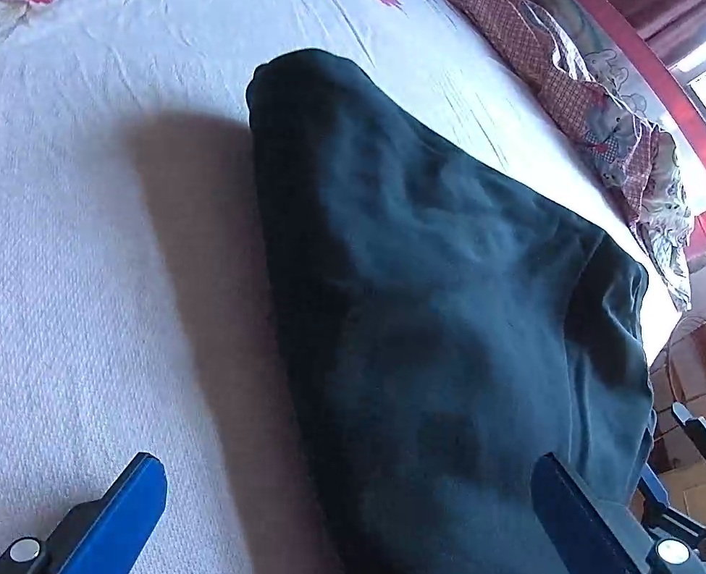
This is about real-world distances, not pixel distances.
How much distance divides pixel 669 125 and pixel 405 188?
4.989 ft

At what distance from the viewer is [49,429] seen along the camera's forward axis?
96mm

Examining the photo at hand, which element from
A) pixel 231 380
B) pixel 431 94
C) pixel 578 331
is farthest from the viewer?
pixel 431 94

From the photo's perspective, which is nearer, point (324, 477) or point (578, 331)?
point (324, 477)

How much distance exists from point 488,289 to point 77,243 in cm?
16.4

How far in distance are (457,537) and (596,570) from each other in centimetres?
7.1

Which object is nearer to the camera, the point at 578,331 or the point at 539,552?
the point at 539,552

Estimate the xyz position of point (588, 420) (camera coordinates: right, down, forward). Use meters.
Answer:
(0.125, 0.067, 0.205)

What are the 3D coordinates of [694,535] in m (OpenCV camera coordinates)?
(0.272, 0.184, 0.232)

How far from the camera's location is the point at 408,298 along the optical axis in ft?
0.519

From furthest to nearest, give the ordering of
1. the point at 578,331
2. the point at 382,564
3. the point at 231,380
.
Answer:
the point at 578,331 > the point at 231,380 > the point at 382,564

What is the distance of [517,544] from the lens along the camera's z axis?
14.0cm

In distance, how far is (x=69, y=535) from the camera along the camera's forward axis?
0.206 ft

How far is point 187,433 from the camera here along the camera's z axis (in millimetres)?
123

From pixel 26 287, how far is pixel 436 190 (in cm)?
16.8

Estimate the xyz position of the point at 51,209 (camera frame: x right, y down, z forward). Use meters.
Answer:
(-0.101, -0.029, 0.124)

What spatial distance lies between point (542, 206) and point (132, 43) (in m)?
0.249

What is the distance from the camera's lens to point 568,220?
0.859 ft

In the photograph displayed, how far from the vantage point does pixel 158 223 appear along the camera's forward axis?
5.91 inches

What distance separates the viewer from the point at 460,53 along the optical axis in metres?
0.573

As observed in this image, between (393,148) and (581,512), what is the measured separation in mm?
153

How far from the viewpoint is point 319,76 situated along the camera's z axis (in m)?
0.166

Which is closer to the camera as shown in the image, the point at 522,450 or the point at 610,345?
the point at 522,450
